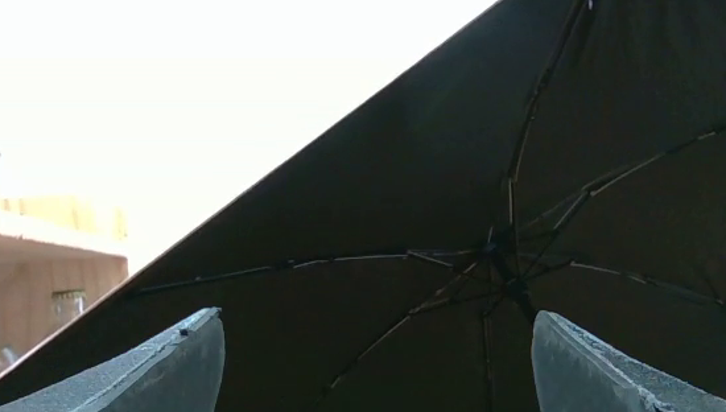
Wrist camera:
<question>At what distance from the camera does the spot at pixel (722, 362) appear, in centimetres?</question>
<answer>74.1 centimetres.</answer>
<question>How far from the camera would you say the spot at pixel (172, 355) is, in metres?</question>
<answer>It's about 0.111 metres away.</answer>
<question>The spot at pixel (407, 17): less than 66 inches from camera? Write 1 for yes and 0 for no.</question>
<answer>1</answer>
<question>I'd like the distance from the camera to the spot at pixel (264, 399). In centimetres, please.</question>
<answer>I'd estimate 56.7 centimetres.</answer>
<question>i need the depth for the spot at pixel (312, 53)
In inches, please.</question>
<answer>46.9 inches from the camera.</answer>
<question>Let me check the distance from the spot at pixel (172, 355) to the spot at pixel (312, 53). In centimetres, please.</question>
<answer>Close to 113.3 centimetres.</answer>
